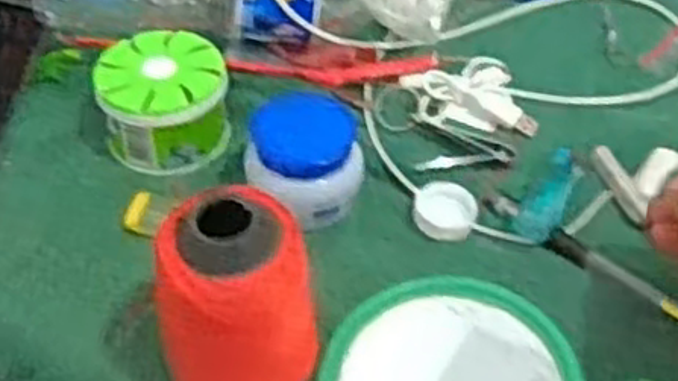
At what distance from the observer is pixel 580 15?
66.6cm

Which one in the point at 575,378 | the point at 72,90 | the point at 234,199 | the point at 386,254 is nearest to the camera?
the point at 234,199

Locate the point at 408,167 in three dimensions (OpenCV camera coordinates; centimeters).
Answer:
(3.8, -1.2, 56.1)

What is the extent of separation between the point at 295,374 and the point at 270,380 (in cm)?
1.3

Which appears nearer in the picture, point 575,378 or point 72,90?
point 575,378

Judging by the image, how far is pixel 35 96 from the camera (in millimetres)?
598

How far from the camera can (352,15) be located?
653 mm

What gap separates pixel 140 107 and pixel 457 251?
7.06 inches

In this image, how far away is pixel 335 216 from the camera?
0.53m

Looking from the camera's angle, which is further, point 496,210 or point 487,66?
point 487,66

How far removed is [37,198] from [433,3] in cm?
24.1

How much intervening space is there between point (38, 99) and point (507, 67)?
0.27 meters

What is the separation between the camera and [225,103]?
575 millimetres

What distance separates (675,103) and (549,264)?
0.16 meters

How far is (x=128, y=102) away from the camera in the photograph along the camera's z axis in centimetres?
54.1

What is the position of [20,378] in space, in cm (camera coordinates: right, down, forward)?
(-15.3, 9.0, 51.3)

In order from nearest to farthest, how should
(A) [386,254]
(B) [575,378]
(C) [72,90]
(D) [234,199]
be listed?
(D) [234,199], (B) [575,378], (A) [386,254], (C) [72,90]

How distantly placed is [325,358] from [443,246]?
0.09m

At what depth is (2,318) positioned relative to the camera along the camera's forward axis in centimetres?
51.3

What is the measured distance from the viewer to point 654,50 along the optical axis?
0.64 meters

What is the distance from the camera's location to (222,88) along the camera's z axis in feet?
1.83

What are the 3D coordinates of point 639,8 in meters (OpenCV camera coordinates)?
(0.198, -0.120, 0.667)
